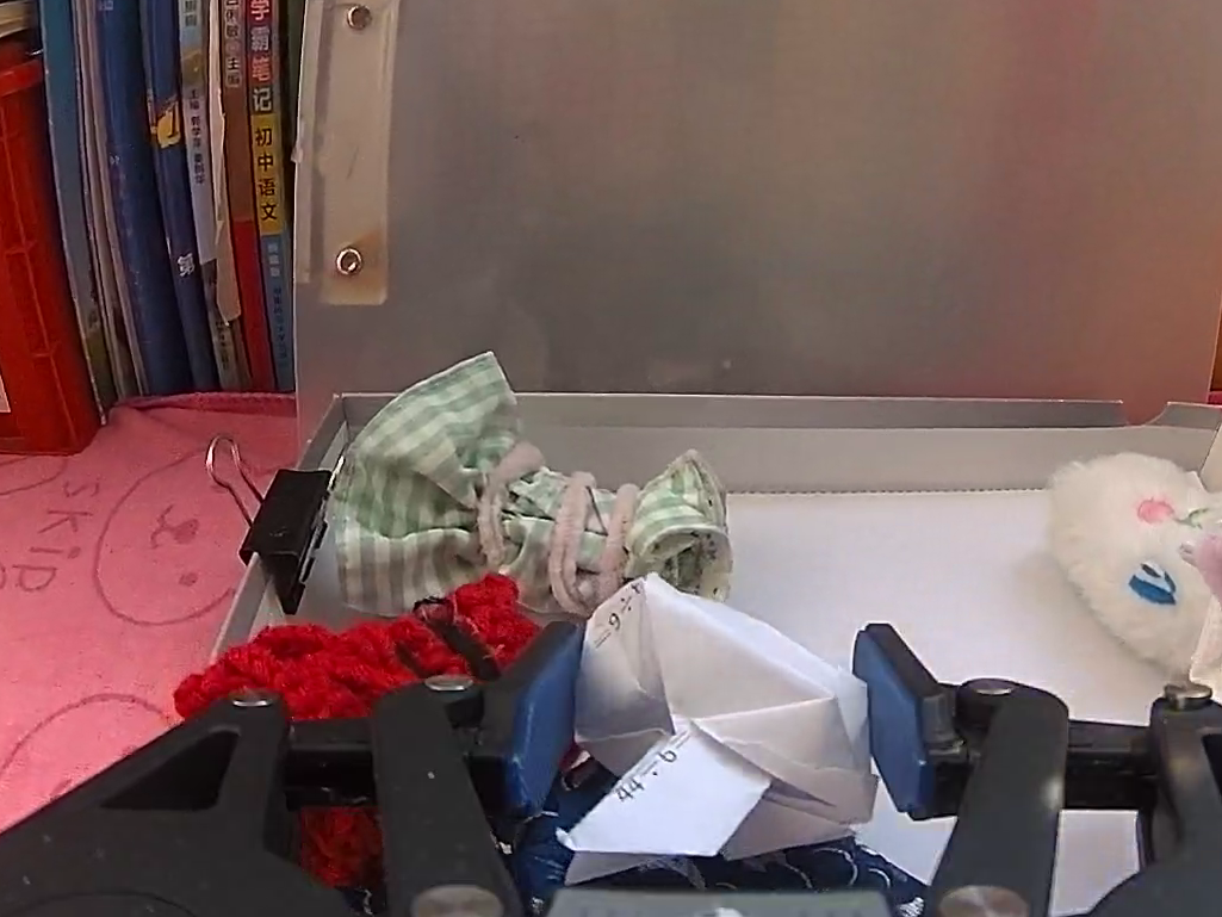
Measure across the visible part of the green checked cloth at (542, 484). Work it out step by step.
Actual size ~ 9.2 cm
Endpoints: (336, 483), (720, 485)
Size in pixels = sqrt((720 - 336)**2 + (485 - 483)**2) = 384 px
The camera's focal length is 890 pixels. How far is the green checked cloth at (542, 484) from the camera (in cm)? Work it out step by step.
Distance from the camera = focal length * actual size / size in pixels = 890 * 9.2 / 384 = 21.3 cm
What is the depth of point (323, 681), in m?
0.13
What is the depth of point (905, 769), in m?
0.10
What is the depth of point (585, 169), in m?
0.25
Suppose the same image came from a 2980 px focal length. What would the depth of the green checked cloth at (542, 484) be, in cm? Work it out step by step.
Distance from the camera = focal length * actual size / size in pixels = 2980 * 9.2 / 384 = 71.4 cm
